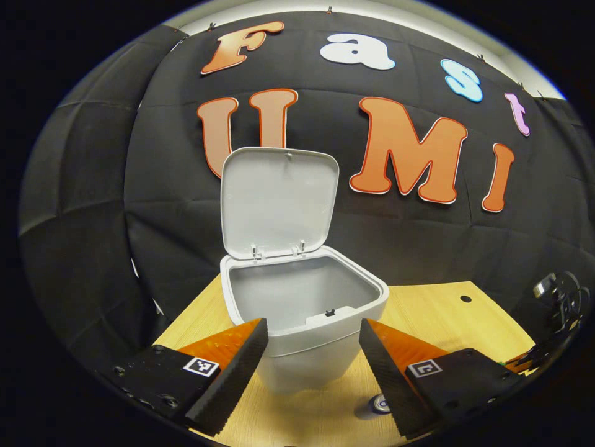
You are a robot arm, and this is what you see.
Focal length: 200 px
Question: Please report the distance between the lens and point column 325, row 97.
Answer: roughly 17.4 inches

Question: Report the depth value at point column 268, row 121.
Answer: roughly 18.1 inches

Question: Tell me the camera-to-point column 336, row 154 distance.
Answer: roughly 19.9 inches

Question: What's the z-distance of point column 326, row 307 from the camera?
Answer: roughly 17.9 inches

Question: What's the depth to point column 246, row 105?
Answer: roughly 18.6 inches

